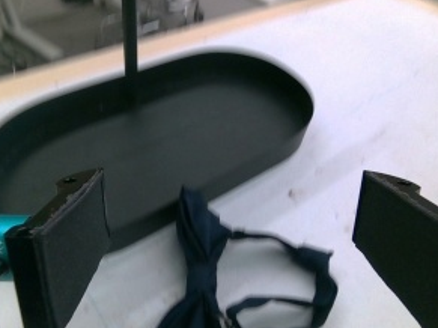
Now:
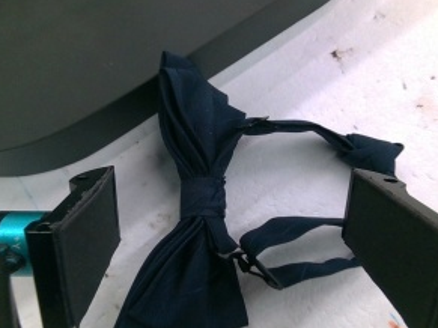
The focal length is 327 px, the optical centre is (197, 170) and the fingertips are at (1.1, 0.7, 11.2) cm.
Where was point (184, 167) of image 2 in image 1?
[190, 257]
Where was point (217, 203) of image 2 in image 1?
[211, 284]
